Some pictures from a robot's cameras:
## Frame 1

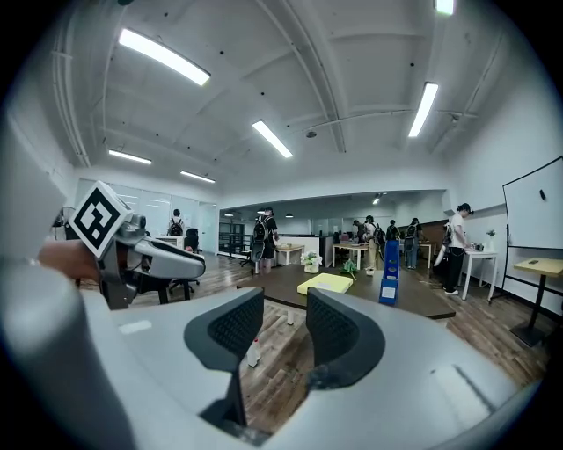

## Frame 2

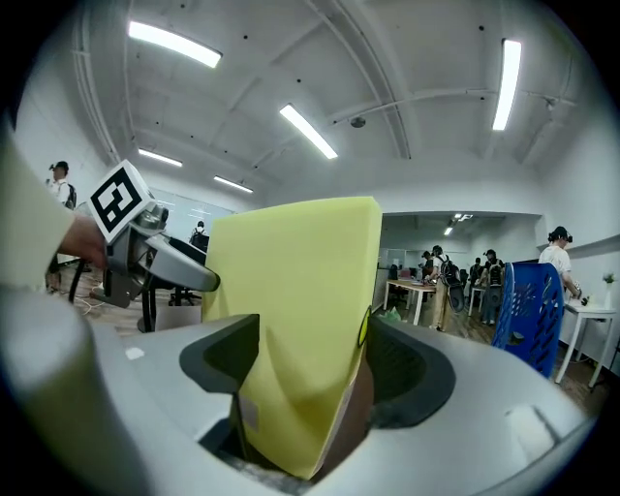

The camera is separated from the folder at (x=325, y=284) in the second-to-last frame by 0.73 m.
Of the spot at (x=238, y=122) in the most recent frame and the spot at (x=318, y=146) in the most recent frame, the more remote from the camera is the spot at (x=238, y=122) in the most recent frame.
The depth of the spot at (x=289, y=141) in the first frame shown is 3.27 m.
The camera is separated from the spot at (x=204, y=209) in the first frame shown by 5.55 m.
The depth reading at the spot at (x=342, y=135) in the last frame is 2.49 m.
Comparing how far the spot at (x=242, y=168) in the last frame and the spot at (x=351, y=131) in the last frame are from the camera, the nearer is the spot at (x=351, y=131) in the last frame.
